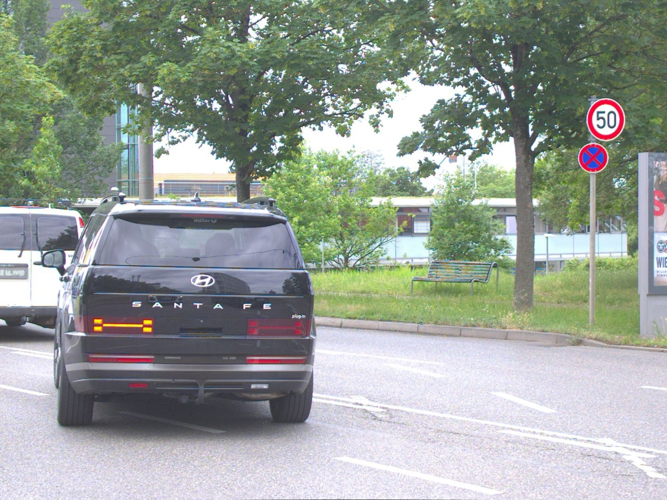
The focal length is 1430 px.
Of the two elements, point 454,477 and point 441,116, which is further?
point 441,116

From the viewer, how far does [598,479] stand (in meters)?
8.79

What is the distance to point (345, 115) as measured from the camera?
3152 cm

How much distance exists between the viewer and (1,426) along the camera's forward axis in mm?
10938

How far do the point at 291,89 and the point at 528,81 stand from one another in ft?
21.4

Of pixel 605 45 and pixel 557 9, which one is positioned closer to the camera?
pixel 557 9

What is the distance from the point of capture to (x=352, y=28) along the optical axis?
85.0ft

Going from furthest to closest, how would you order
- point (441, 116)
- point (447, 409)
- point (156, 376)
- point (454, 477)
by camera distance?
point (441, 116)
point (447, 409)
point (156, 376)
point (454, 477)

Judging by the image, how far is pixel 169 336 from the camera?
31.3ft

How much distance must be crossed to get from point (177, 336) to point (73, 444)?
1.10 metres

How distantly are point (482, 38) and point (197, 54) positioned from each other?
791 cm

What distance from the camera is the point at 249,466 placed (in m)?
9.11

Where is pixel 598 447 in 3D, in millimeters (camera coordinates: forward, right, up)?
(10279, 1911, -1412)

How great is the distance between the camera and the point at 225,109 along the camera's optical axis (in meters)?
29.0

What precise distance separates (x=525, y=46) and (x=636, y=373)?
22.2 feet

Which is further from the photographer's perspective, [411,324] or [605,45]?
[605,45]

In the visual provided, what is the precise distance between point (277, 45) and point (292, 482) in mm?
17666

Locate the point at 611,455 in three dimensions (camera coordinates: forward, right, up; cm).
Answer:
(986, 192, -141)

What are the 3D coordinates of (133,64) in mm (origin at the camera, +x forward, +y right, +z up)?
(26549, -3720, 3418)

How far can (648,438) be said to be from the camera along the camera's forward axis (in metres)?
10.6

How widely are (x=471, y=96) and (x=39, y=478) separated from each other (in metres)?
15.7

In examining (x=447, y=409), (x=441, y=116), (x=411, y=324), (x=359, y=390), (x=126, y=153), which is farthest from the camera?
(x=126, y=153)

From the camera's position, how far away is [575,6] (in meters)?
23.0
